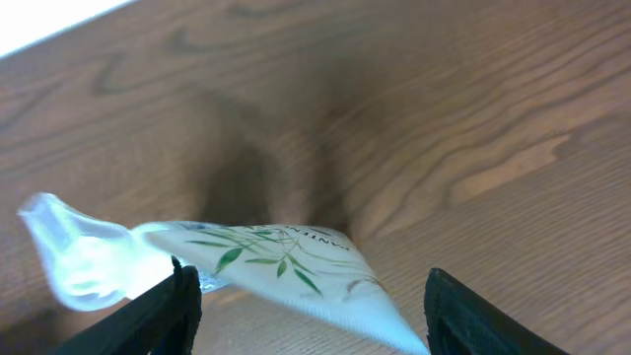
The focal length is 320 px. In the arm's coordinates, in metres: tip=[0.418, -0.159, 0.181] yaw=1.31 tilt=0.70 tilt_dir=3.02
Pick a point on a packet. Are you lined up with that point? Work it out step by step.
Packet: pixel (105, 275)
Where the gripper would land if lowered vertically: (338, 272)
Error right in the image: about -0.089 m
Error up in the image: about 0.002 m
Image right, in the arm's axes = (cos(yaw), sin(yaw)) = (cos(1.31), sin(1.31)) = (0.258, 0.966)
Image up, in the arm's axes = (-sin(yaw), cos(yaw)) = (-0.966, 0.258)
Move = error right * image right + error up * image up = -0.089 * (0.258, 0.966) + 0.002 * (-0.966, 0.258) = (-0.025, -0.085) m
Target = tip + move = (0.418, -0.159) + (-0.025, -0.085) = (0.393, -0.244) m
Length of the move = sqrt((-0.025)^2 + (-0.085)^2) = 0.089 m
Lined up (within 0.02 m)? 0.089 >= 0.02, so no
